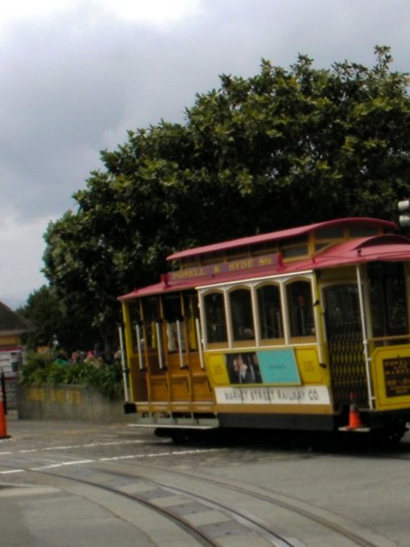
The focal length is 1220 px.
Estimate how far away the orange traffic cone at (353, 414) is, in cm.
1628.1
